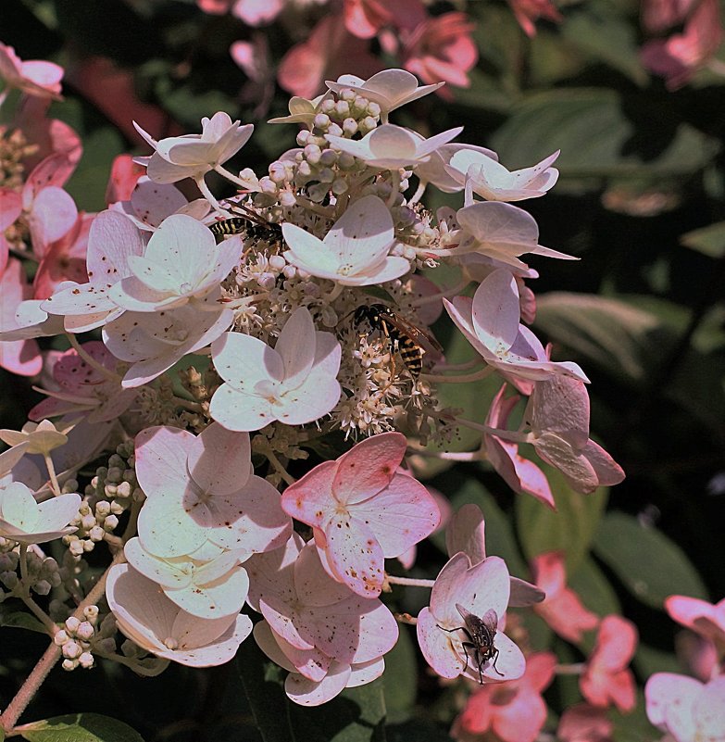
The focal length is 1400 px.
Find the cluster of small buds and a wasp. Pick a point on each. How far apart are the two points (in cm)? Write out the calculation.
Cluster of small buds: at (319, 152), depth ≈ 20.6 cm
Wasp: at (399, 334), depth ≈ 21.1 cm
Offset across the image ≈ 2.9 cm
Depth offset = 21.1 - 20.6 = 0.5 cm
Distance = √(offset across the image² + depth offset²) = √(2.9² + 0.5²) = 2.9 cm
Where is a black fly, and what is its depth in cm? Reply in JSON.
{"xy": [479, 638], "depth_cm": 21.1}
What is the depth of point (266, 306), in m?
0.208
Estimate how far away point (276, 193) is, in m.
0.211
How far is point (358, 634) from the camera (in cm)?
20.8
